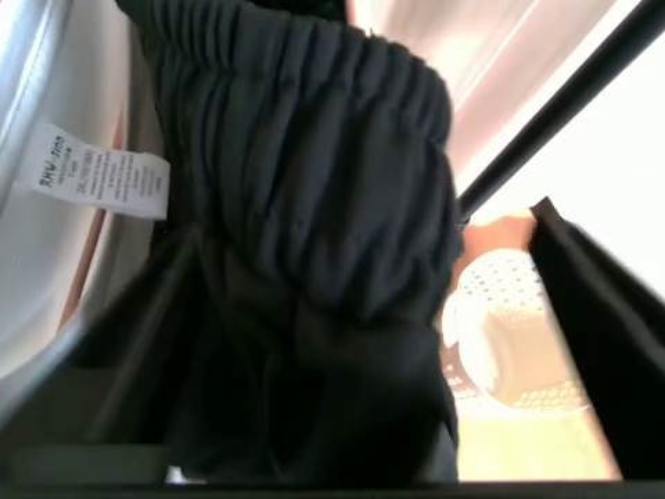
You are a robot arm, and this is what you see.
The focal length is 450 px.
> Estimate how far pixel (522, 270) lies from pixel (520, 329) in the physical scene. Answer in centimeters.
roughly 22.2 cm
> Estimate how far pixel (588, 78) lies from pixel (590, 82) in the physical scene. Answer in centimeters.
roughly 0.3 cm
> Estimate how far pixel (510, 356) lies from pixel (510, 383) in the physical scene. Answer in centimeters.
roughly 7.0 cm
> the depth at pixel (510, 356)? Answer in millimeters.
roughly 1208 mm
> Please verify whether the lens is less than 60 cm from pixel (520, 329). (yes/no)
no
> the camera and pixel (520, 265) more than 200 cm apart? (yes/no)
no
